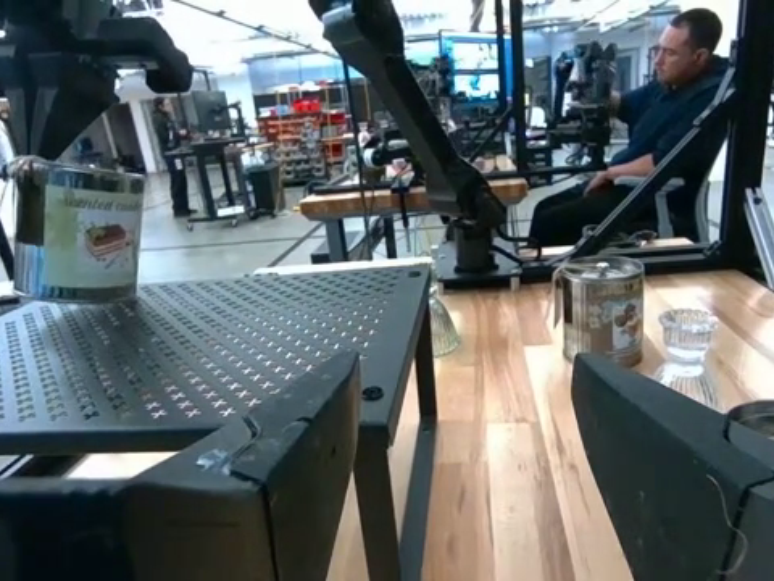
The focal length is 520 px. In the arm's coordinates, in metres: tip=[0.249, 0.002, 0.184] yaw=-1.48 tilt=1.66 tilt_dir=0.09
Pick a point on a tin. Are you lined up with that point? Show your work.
Tin: at (76, 231)
Going straight down, the gripper lands: below the picture
Error right in the picture ≈ -0.249 m
Error up in the picture ≈ 0.250 m
Picture right, in the arm's axes = (cos(yaw), sin(yaw)) = (cos(-1.48), sin(-1.48)) = (0.091, -0.996)
Picture up, in the arm's axes = (-sin(yaw), cos(yaw)) = (0.996, 0.091)
Move = error right * picture right + error up * picture up = -0.249 * (0.091, -0.996) + 0.250 * (0.996, 0.091) = (0.226, 0.271) m
New position = tip + move = (0.249, 0.002) + (0.226, 0.271) = (0.475, 0.273) m
Length of the move = sqrt(0.226^2 + 0.271^2) = 0.353 m
Lined up (within 0.02 m)? 0.353 >= 0.02, so no
